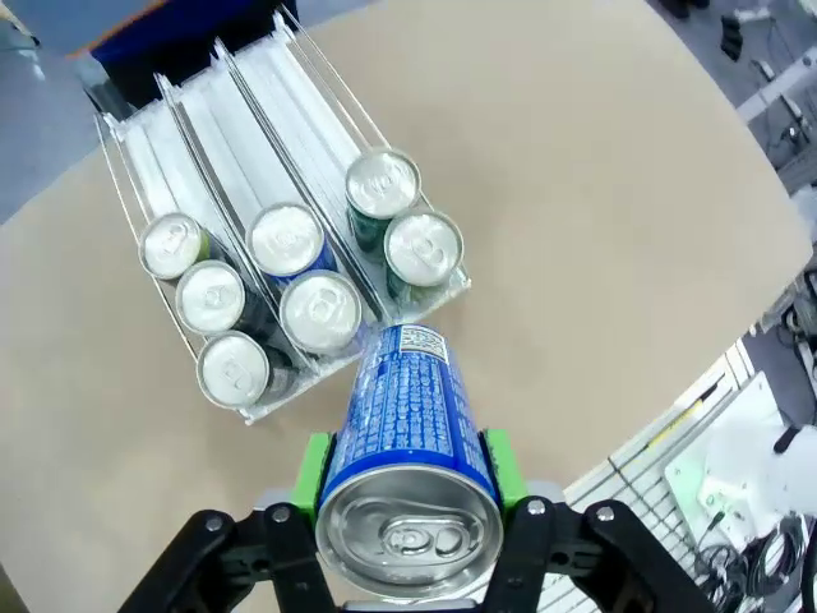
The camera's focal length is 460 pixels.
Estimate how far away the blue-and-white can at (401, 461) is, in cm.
13.4
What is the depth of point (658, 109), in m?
0.493
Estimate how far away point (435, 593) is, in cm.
12.2
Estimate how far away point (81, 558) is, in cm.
36.7
